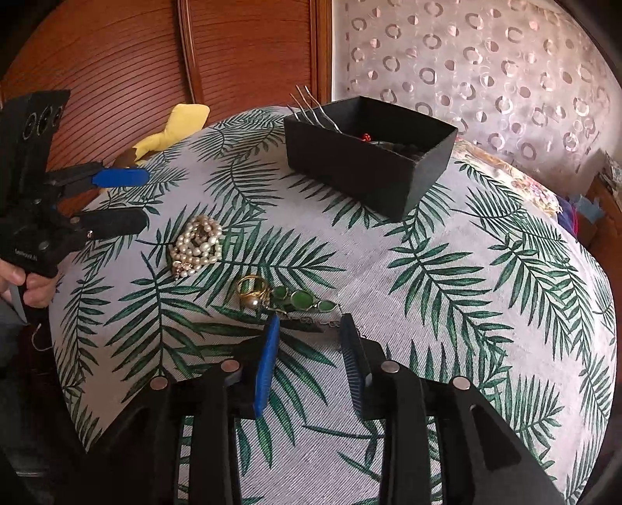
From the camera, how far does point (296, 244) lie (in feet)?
0.55

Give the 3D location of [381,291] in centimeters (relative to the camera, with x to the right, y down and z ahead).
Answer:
(4.4, 1.8, 14.2)

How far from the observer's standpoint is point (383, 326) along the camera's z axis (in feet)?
0.42

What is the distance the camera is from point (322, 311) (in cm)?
13.5

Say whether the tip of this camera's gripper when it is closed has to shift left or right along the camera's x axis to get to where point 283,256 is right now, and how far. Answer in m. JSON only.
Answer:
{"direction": "left", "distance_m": 0.019}

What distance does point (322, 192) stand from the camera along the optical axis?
204 millimetres

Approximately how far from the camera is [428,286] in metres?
0.14

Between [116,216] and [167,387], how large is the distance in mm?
106

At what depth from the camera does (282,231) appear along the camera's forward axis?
0.18 meters

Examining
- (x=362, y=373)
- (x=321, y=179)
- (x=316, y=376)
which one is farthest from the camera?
(x=321, y=179)

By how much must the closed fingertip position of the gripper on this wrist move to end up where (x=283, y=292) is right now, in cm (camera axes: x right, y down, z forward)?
(-1.7, -1.9, 1.3)

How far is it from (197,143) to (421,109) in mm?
1958

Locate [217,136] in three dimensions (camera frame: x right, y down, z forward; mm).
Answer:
(-143, -194, 313)

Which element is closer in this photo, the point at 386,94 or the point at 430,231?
the point at 430,231

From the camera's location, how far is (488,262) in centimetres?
15.0

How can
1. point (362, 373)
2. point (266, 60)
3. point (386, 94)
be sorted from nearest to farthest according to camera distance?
point (362, 373), point (266, 60), point (386, 94)

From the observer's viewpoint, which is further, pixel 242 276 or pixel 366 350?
pixel 242 276

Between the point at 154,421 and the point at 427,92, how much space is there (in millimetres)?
2169

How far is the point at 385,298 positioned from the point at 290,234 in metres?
0.08

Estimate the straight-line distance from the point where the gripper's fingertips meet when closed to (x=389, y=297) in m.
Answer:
0.05

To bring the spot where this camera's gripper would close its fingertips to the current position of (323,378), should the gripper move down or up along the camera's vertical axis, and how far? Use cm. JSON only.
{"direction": "down", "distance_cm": 2.3}

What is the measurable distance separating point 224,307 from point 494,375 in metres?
0.17

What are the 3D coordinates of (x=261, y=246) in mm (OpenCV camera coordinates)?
(-34, -11, 168)

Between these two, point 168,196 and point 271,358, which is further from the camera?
point 168,196

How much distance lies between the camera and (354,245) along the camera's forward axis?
0.17 metres

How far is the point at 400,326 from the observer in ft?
0.42

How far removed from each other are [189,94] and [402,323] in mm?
979
